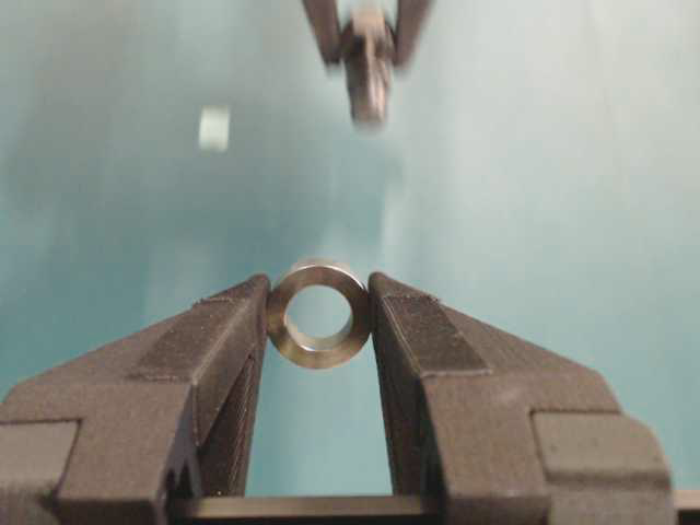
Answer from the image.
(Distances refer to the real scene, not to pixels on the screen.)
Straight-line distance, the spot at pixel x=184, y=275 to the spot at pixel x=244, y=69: 11 cm.
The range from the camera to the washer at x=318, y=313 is 28 cm.
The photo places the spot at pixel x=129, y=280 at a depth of 27 cm.
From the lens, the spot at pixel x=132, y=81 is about 31 cm away.
